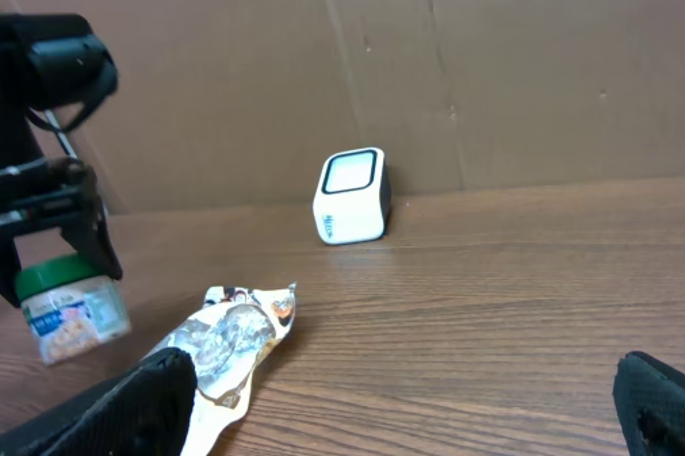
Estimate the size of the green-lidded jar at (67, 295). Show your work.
Physical span ≈ 7.6 cm
Edges: (52, 260), (90, 348)
Span in pixels = sqrt((90 - 52)^2 + (348 - 260)^2) = 96 px
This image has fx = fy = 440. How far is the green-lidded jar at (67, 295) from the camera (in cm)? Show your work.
Distance = focal length * physical span / span in pixels = 440 * 7.6 / 96 = 34.8 cm
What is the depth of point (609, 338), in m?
0.338
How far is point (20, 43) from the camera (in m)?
0.304
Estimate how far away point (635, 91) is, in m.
0.530
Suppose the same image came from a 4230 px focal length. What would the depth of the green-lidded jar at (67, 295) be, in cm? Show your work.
Distance = focal length * physical span / span in pixels = 4230 * 7.6 / 96 = 334.9 cm
